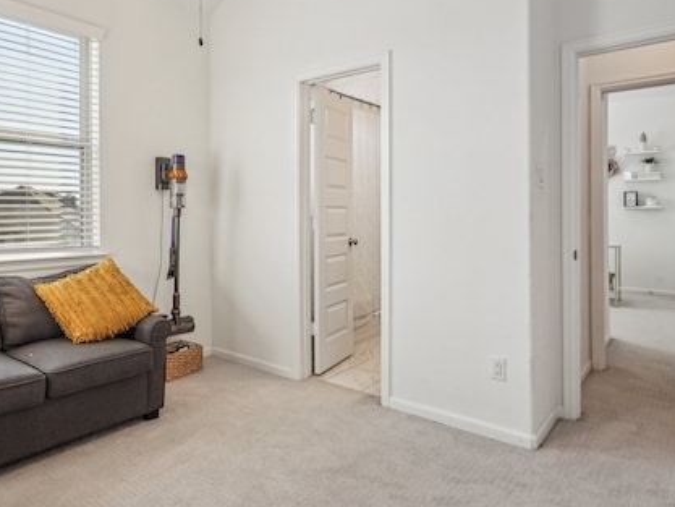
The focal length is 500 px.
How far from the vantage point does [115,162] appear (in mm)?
3388

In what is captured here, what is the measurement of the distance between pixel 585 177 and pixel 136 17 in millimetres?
3560

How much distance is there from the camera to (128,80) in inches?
135

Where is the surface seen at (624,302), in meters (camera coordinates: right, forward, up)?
(3.74, 7.25, -0.61)

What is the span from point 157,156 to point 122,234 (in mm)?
652

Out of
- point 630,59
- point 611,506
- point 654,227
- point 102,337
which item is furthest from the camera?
point 654,227

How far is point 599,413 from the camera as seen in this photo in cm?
330

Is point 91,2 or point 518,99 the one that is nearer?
point 518,99

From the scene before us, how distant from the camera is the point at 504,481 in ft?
7.97

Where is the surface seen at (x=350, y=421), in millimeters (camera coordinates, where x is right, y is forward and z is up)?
(57, 2996, -956)

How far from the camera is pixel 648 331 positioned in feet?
18.3

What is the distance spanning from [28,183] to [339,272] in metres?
2.33

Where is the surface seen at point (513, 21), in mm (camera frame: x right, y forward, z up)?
(898, 2649, 1201)

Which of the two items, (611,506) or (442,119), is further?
(442,119)

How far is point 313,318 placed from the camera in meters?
3.78

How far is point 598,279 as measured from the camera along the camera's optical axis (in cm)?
419

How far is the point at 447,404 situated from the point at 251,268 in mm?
1707

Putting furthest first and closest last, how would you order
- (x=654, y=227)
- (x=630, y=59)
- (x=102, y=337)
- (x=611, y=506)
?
(x=654, y=227) > (x=630, y=59) > (x=102, y=337) > (x=611, y=506)

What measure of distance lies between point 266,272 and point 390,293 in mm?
1068

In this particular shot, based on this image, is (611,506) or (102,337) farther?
(102,337)

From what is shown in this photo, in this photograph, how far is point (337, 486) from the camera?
2.31 metres

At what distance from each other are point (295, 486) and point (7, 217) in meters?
2.31

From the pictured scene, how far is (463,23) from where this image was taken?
2804mm
